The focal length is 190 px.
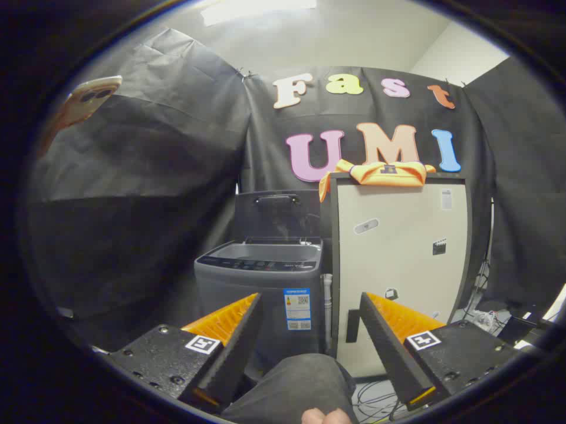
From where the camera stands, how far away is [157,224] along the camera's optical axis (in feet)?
1.764

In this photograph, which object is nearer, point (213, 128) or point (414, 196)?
point (414, 196)

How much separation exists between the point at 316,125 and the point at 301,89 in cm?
34.1

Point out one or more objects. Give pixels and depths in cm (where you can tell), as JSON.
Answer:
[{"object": "washing machine", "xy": [259, 277], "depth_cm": 43.1}, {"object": "trousered knee", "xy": [292, 386]}, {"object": "cream cabinet", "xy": [401, 258], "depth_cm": 35.7}]

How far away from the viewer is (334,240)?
0.407 m

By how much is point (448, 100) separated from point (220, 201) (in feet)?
4.937

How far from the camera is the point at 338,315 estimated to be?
0.408 m

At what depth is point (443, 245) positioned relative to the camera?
0.327 m

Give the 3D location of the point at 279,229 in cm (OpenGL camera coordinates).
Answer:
(-1.6, -7.8, -73.5)

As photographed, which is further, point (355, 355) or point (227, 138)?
point (227, 138)

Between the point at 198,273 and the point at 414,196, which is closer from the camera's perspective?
the point at 414,196

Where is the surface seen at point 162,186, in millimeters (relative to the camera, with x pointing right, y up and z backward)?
(-393, 94, -531)

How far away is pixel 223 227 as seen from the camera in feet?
2.788

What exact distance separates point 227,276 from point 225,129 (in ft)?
2.451

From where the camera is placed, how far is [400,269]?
0.358m

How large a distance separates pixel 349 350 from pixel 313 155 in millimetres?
961

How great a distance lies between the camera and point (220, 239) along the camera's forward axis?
82.5 cm

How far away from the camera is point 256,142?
1.001m
